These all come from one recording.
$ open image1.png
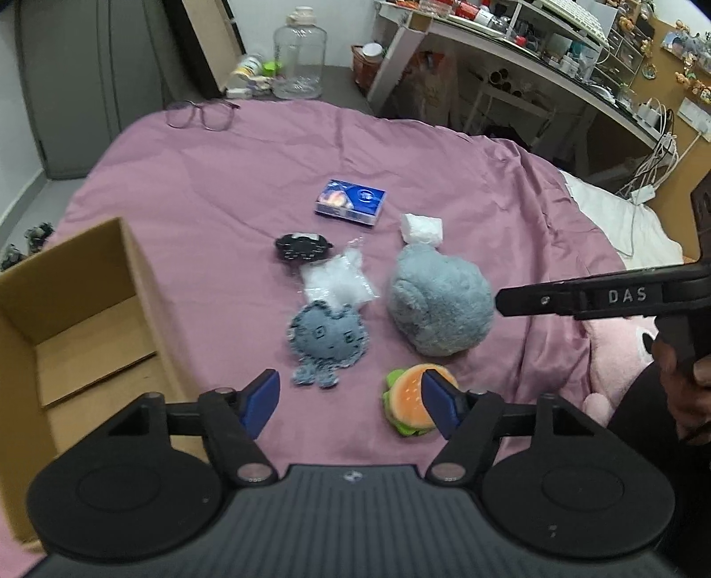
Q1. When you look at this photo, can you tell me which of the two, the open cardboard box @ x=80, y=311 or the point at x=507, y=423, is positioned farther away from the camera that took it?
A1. The open cardboard box @ x=80, y=311 is more distant.

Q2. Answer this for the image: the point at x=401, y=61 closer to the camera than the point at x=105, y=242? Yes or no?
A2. no

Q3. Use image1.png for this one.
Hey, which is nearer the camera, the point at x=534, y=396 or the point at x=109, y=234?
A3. Looks like the point at x=109, y=234.

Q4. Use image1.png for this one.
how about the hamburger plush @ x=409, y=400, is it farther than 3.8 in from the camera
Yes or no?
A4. yes

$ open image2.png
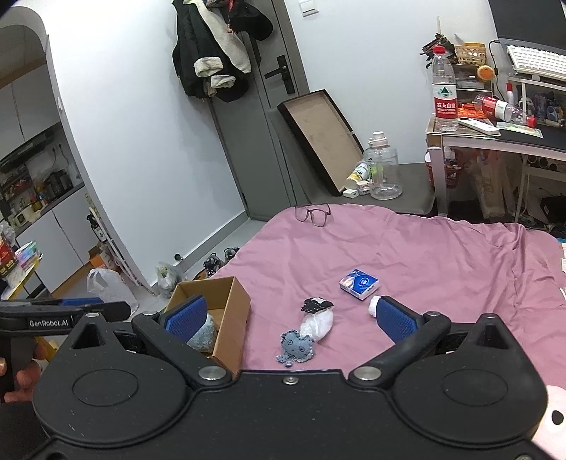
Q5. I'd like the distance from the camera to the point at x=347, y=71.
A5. Looks like 39.5 in.

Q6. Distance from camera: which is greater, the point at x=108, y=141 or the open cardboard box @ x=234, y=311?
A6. I'd go with the point at x=108, y=141.

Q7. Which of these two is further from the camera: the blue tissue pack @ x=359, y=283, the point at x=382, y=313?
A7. The blue tissue pack @ x=359, y=283, it's more distant.

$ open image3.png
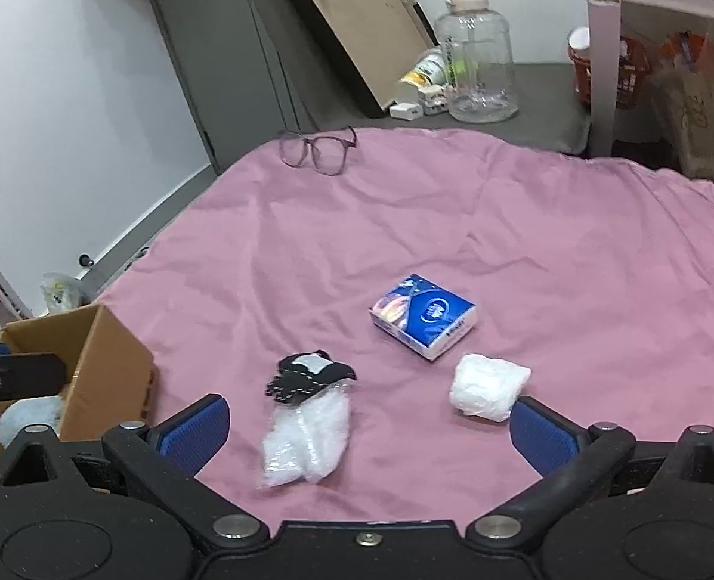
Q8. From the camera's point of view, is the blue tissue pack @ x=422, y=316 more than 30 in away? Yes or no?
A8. no

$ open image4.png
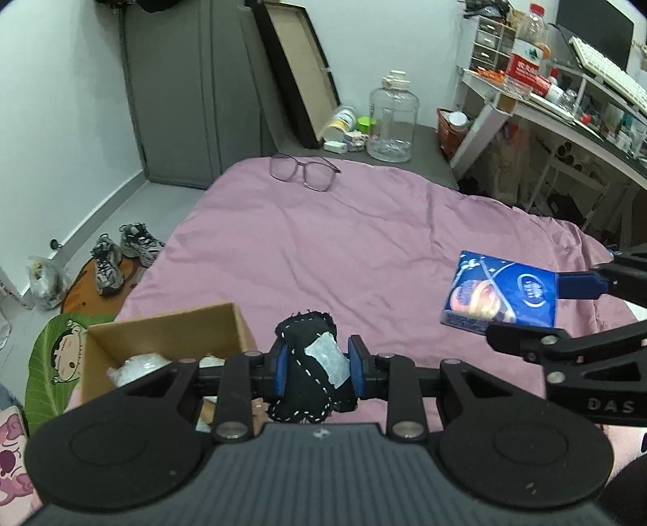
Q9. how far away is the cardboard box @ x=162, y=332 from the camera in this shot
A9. That's 9.5 in.

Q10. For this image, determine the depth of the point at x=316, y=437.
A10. It's roughly 2.3 in from the lens.

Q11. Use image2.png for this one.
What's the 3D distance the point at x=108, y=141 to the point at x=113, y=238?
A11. Roughly 24.3 in.

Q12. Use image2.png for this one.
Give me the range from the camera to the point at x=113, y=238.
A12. 55.2 in, roughly.

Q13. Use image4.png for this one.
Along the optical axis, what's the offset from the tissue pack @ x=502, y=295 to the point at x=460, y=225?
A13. Looks like 12.6 in.

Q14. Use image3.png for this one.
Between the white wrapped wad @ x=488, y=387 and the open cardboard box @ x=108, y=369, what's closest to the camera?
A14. The white wrapped wad.

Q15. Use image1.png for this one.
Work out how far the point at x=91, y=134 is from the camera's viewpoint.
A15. Around 35.3 in.

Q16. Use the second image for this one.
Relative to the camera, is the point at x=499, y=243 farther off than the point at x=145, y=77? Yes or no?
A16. no

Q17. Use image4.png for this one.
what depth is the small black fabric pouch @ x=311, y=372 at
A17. About 5.0 in.

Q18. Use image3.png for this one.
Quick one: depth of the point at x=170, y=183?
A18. It's roughly 61.4 in from the lens.

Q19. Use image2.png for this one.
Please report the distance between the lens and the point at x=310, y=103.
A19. That's 41.1 in.

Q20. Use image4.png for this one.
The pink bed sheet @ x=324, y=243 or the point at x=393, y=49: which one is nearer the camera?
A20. It looks like the pink bed sheet @ x=324, y=243 is nearer.

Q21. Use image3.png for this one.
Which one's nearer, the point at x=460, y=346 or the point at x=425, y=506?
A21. The point at x=425, y=506.

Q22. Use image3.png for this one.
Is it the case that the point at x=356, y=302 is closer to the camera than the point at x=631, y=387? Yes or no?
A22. no

